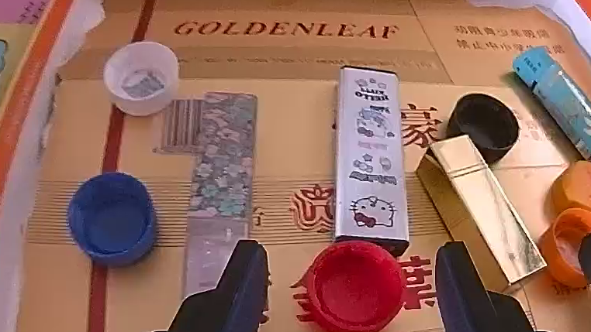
How wide do my fingers need to spread to hold the tan box at x=464, y=191? -> About 1.0 inches.
Along the viewing direction, how far away is the tan box at x=464, y=191? -> About 6.5 inches.
